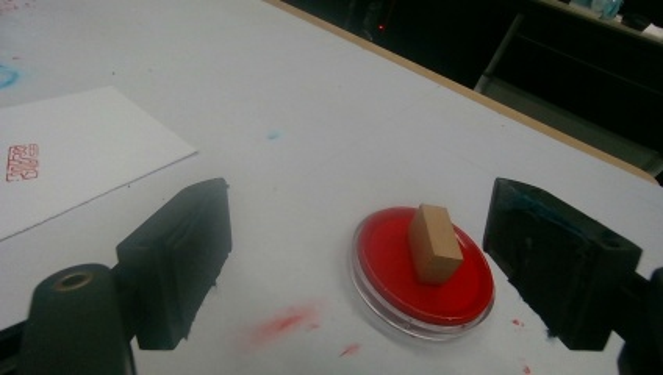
**Question:** Edge to edge, how wide is the block at pixel x=433, y=242 in metres? Reply in plain English.
**Answer:** The block at pixel x=433, y=242 has a width of 0.022 metres.

**Question:** wondering how long the block at pixel x=433, y=242 is
Give it in metres. Reply in plain English.
**Answer:** Tip to tip, the block at pixel x=433, y=242 measures about 0.039 metres.

**Question:** So how far away from us is the red imprint at pixel x=351, y=350 in this picture in metres? Reply in plain English.
**Answer:** The distance from the camera to the red imprint at pixel x=351, y=350 is 0.153 metres.

